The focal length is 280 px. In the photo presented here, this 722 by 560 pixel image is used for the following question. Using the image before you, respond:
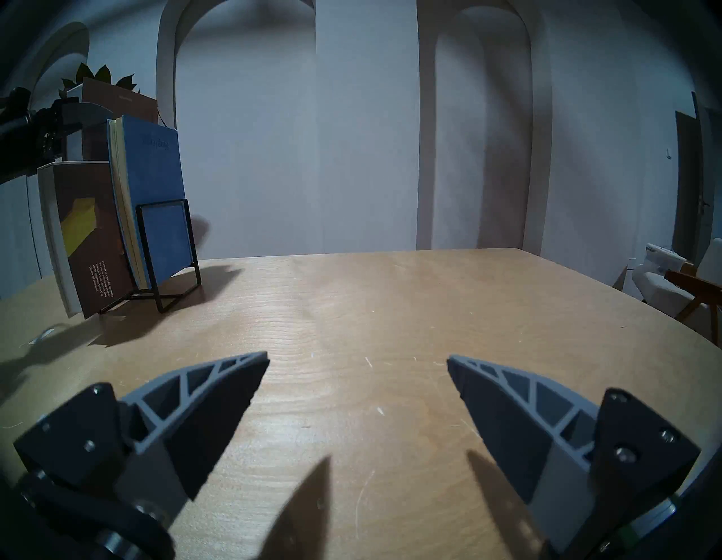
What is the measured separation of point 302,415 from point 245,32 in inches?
72.38

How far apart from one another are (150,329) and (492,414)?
0.359 m

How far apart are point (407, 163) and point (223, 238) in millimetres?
1100

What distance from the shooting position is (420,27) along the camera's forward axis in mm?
1291

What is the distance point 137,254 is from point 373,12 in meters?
1.512

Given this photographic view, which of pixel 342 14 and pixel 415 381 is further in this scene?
pixel 342 14

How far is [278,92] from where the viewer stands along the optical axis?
1337 mm

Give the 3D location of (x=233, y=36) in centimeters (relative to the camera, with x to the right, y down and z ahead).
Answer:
(-65.6, -130.2, 121.7)

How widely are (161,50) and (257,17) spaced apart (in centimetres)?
53.4

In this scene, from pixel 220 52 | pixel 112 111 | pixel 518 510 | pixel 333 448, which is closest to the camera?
pixel 518 510

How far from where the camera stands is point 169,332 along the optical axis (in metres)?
0.292

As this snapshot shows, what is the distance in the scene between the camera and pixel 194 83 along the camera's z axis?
50.20 inches

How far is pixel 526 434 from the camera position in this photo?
0.066 m

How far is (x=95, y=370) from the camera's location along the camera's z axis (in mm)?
218

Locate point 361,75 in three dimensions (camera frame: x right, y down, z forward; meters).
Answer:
(0.024, -0.968, 1.197)

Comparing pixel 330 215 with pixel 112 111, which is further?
pixel 330 215

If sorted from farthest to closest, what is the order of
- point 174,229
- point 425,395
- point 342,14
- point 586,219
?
point 586,219 > point 342,14 > point 174,229 > point 425,395

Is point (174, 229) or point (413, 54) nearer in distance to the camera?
point (174, 229)

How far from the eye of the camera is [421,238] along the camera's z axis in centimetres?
166.0

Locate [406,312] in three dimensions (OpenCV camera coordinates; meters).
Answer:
(0.061, 0.038, 0.335)

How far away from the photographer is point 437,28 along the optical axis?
129.7cm

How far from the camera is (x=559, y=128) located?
1.337 metres

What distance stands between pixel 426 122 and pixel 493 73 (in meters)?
0.521
